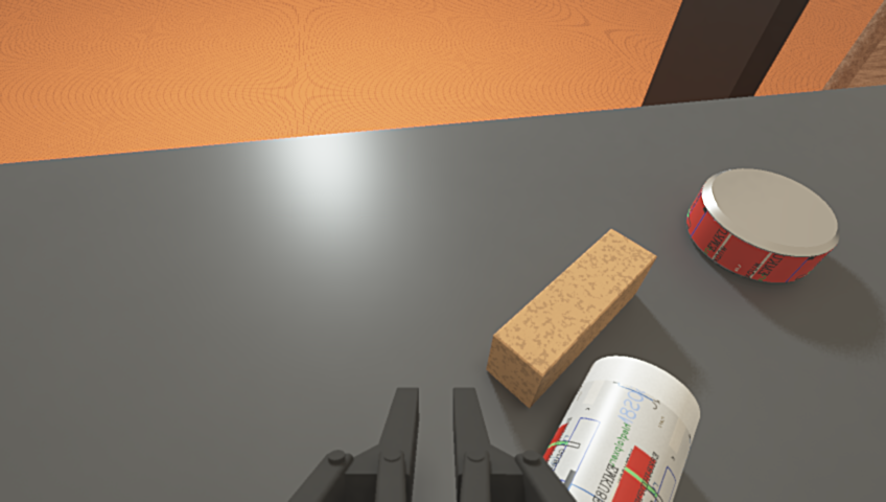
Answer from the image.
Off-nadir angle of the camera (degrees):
42
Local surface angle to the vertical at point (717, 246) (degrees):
0
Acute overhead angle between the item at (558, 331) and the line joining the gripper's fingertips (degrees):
44
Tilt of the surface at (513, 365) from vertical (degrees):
0
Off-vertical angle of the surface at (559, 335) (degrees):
90
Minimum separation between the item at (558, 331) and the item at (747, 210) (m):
0.06
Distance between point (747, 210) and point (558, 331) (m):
0.17
